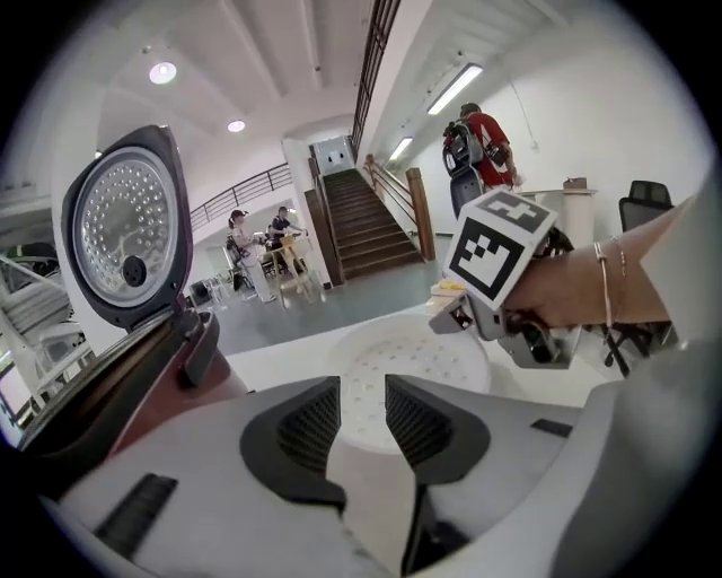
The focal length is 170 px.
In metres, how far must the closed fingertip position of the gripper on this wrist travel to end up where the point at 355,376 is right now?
0.17

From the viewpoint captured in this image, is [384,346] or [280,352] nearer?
[384,346]

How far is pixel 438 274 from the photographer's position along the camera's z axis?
188.3 centimetres

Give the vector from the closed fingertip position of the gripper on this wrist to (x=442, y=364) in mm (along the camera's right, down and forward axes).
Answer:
(114, 60, 121)

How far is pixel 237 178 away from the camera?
437.5 cm

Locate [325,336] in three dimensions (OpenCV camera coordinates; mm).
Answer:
(-86, 113, 388)

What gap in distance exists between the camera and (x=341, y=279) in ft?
7.69

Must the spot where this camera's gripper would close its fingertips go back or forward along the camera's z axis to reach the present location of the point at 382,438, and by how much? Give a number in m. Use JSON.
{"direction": "forward", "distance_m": 0.047}

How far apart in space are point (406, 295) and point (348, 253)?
4.565ft

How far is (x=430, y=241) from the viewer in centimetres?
223.1

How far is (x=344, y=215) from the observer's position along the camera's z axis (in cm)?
342.7

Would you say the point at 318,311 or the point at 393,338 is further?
the point at 318,311

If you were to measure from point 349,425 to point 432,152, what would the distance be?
444.0cm

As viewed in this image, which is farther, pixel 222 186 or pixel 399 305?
pixel 222 186

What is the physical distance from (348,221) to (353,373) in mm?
3349

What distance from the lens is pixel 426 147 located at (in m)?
3.01

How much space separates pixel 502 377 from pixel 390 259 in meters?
2.36

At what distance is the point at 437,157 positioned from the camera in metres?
2.87

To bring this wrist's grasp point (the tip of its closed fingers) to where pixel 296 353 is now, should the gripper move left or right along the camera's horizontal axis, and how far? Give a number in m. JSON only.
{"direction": "left", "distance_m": 0.155}

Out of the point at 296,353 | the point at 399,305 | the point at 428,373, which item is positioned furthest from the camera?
the point at 399,305

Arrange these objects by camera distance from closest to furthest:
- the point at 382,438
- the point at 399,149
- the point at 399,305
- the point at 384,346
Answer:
the point at 382,438, the point at 384,346, the point at 399,305, the point at 399,149

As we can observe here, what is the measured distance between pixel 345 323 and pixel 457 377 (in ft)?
4.62

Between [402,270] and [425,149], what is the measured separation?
317.2 centimetres

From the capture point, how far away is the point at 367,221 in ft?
10.30

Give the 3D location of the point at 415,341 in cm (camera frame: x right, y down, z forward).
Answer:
(9.6, 9.3, 28.9)

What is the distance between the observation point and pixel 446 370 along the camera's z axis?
21.9 cm

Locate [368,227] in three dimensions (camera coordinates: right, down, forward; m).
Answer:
(0.116, -1.151, 3.037)
